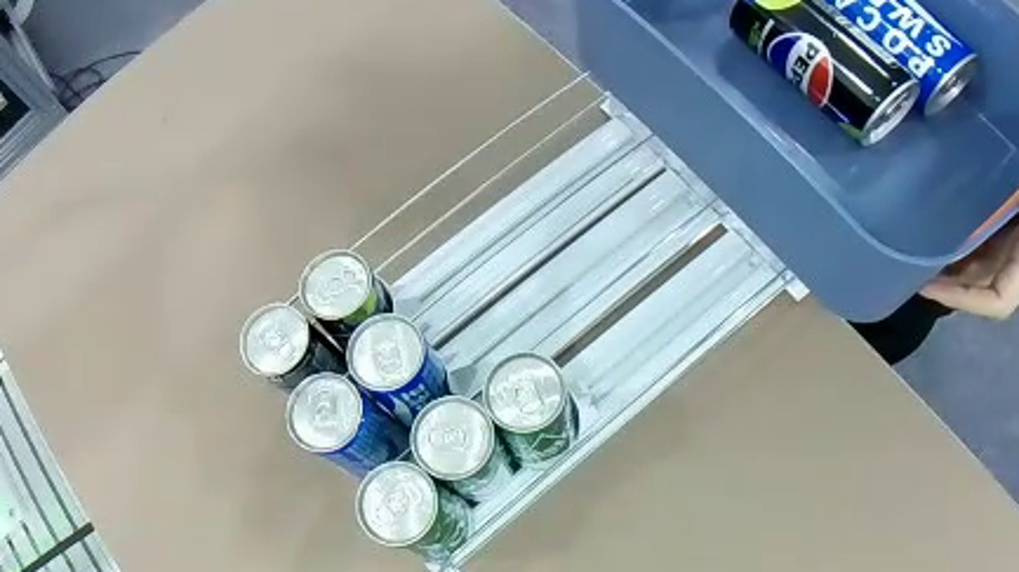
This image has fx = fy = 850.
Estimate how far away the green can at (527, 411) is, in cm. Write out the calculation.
Real span: about 4.6 cm
Edges: (500, 425), (568, 391)
Apparent span = sqrt((568 - 500)^2 + (425 - 391)^2) = 76 px
Depth = focal length * real span / apparent span = 850 * 4.6 / 76 = 51.4 cm
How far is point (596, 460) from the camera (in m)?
0.649
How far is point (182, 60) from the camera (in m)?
0.751
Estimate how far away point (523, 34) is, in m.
0.745
